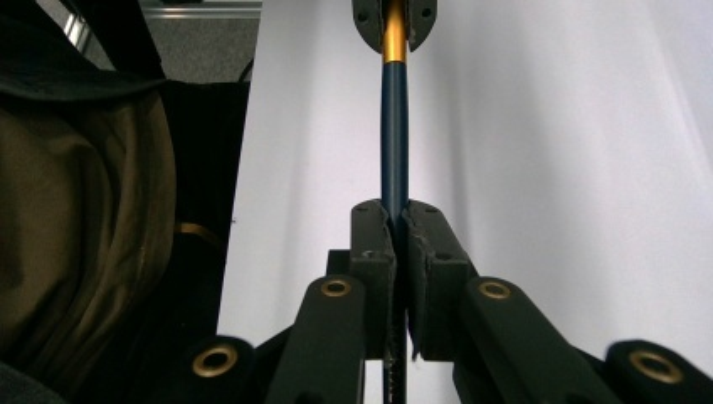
**Tell me which of the point at (478, 384) and the point at (311, 150) is more distant from the lens.**
the point at (311, 150)

**Work out how far the point at (693, 165) is from the camera's viewpoint. Roughly is fine.**
229 millimeters

**Which has more distance from the camera: the point at (143, 382) or the point at (325, 256)?**
the point at (143, 382)

**what is distance of the point at (596, 342) to the camera
Roughly is fine.**
195 millimeters

**So how far away from us is the point at (293, 251) in this picture? Roughly is fine.**
219 millimeters

**How far from the point at (311, 150) is the point at (596, 342)? Roughly is fine.**
198 millimeters

**How far is the point at (478, 384) to the point at (325, 256)? Roughly is fine.**
159 millimeters

